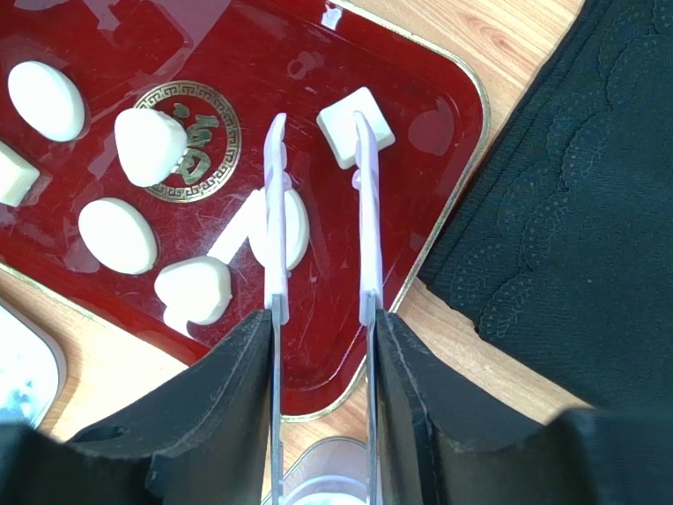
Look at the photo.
Could you work out how far sideways the hand must move to line up with the heart near (x=193, y=289) (centimetres)? Reply in plain English.
That's 5.5 centimeters left.

Is the red tray near (x=96, y=11) sitting left or right of the fingertips? Reply in plain English.
My answer: left.

What's the depth to the heart near (x=193, y=289) (centimetres)? Reply in plain English.
24.5 centimeters from the camera.

In the direction the fingers point, how far is the red tray near (x=96, y=11) ahead of the jaws (centimetres)? Reply in plain English.
Approximately 17.0 centimeters.

